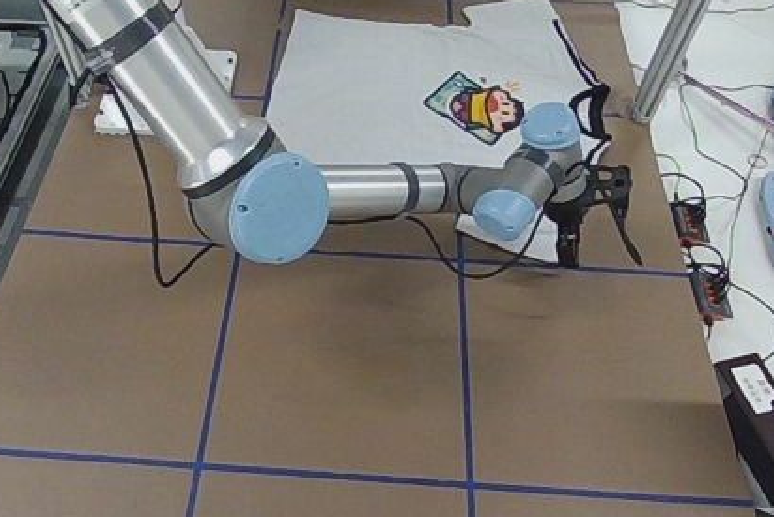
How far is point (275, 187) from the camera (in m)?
0.698
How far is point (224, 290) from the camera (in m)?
1.196
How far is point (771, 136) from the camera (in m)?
1.551
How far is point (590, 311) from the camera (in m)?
1.181
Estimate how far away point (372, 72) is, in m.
1.523
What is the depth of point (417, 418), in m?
1.062
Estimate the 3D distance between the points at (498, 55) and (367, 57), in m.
0.297
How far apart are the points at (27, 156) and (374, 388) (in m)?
1.964
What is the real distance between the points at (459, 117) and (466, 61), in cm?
18.8
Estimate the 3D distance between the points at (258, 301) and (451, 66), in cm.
71.9
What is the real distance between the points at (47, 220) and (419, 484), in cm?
81.1
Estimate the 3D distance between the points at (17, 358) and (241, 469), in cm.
41.5
